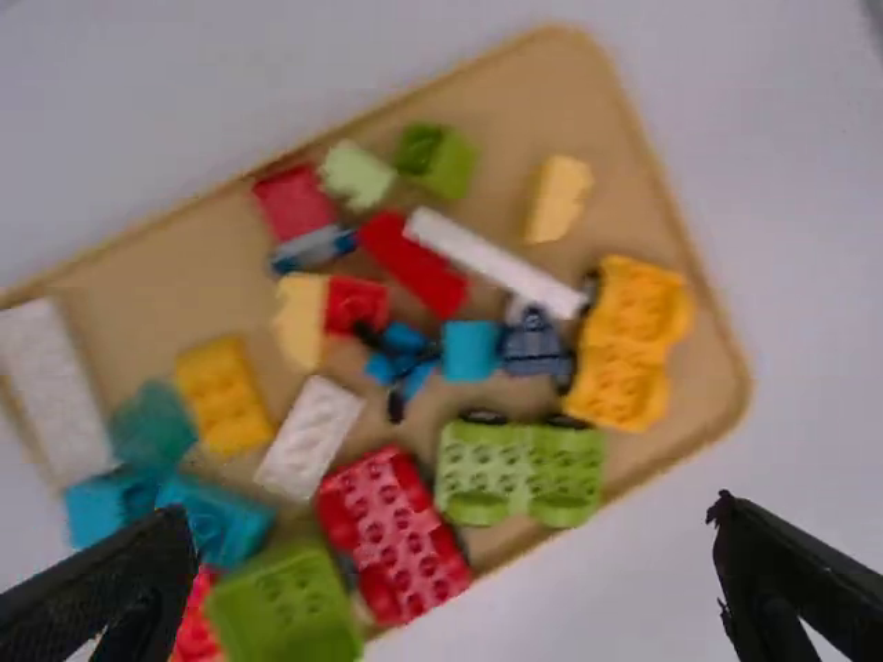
Would a 6.6 centimeters slot accommodate the yellow brick located at <222, 397> widthwise?
1: No
2: Yes
Answer:
2
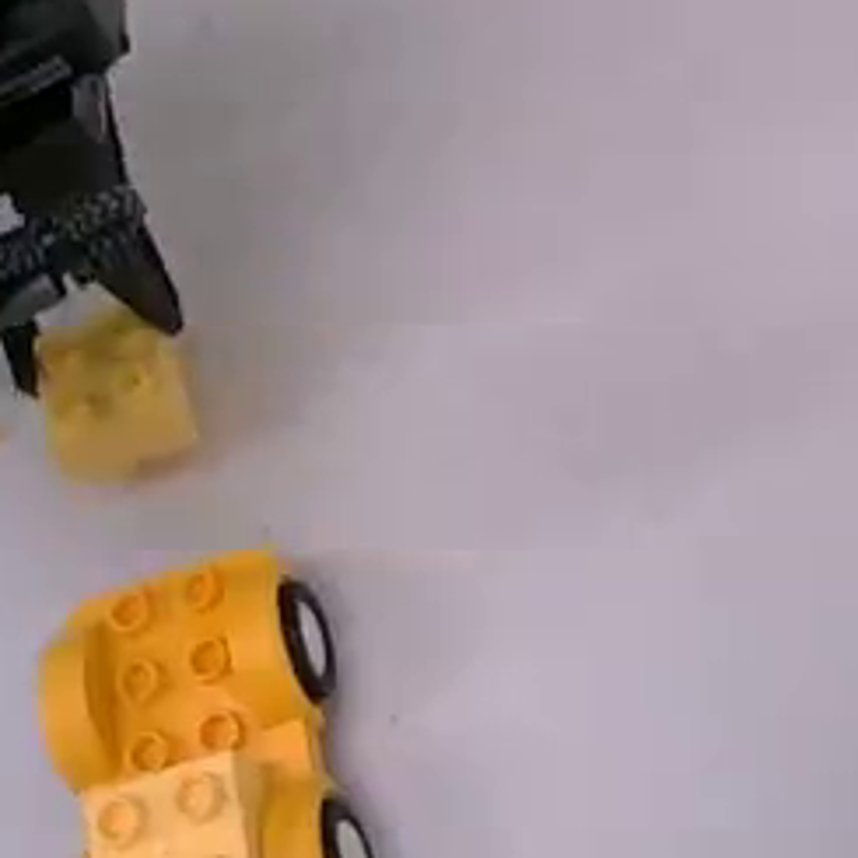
Would a 7.1 centimeters slot accommodate the yellow block located at <117, 393> widthwise?
1: No
2: Yes
Answer:
2
